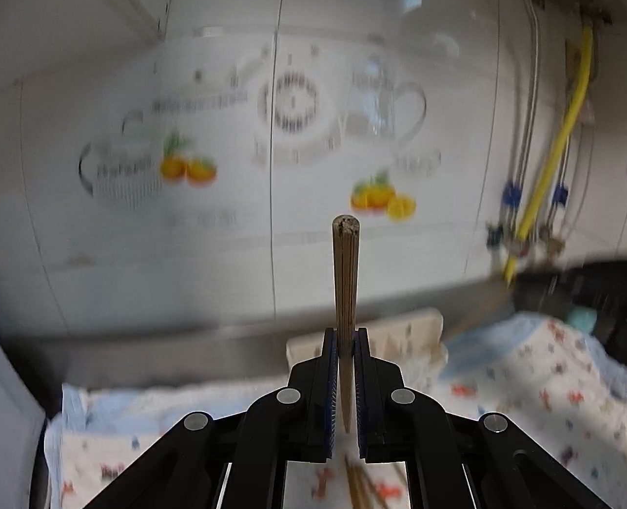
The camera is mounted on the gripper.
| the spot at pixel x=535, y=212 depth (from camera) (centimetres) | 44.3 |
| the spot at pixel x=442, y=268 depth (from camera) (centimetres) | 46.5 |
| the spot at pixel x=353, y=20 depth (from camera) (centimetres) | 27.0 |
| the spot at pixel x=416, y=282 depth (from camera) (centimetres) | 46.2 |
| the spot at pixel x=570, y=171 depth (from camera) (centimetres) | 46.1 |
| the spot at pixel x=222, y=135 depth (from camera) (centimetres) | 29.7 |
